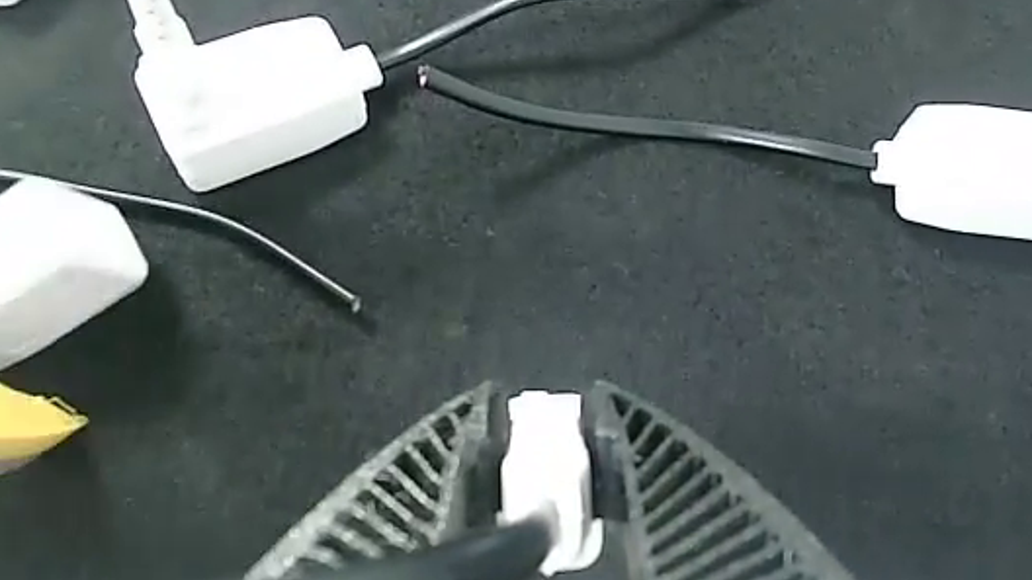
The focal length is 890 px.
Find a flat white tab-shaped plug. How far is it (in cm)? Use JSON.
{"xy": [989, 172], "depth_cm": 22.2}
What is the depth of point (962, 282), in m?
0.232
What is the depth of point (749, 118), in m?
0.248
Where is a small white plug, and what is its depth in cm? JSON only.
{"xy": [542, 477], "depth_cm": 12.0}
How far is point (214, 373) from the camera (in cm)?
20.8
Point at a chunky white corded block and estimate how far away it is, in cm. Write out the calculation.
Location: (249, 96)
Endpoints: (136, 87), (325, 18)
Size in pixels = √((325 − 136)² + (87 − 18)²) = 201 px
True size ≈ 4.8 cm
Distance from the camera = focal length × true size / size in pixels = 890 × 4.8 / 201 = 21.3 cm
